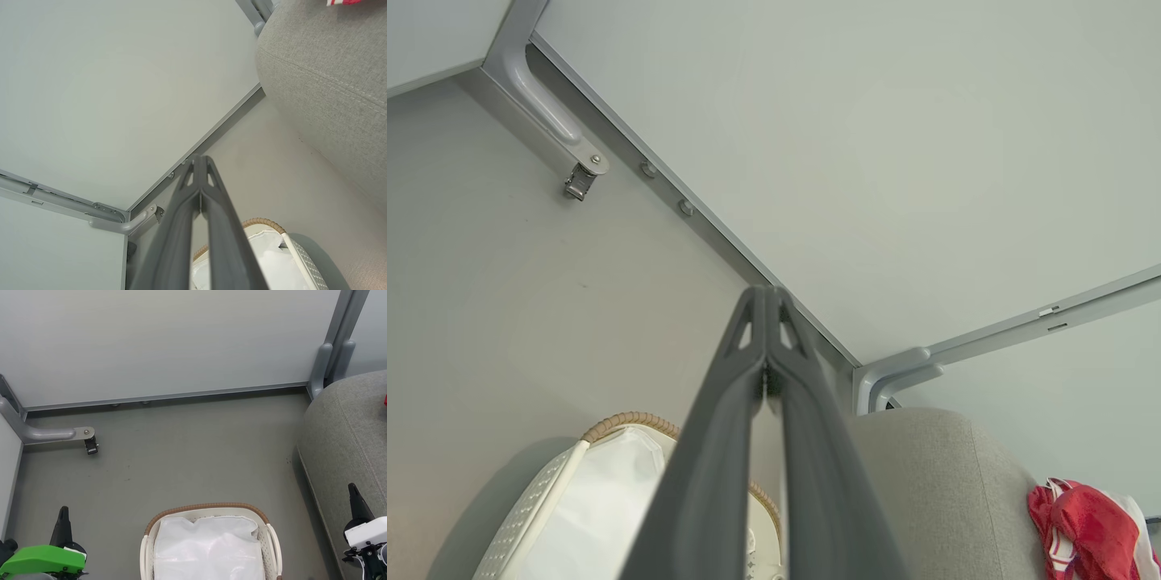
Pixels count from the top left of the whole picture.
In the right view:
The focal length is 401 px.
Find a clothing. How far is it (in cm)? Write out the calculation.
Pixel: (1084, 531)
Endpoints: (1036, 528), (1146, 528)
Size in the image = 1146 − 1036 = 110 px
True size ≈ 12.7 cm
Distance = focal length × true size ÷ size in the image = 401 × 12.7 ÷ 110 = 46.3 cm
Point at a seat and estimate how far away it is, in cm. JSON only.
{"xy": [938, 484], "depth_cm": 52.2}
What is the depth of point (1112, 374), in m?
0.79
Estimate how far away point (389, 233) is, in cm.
38.3
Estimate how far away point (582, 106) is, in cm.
65.7
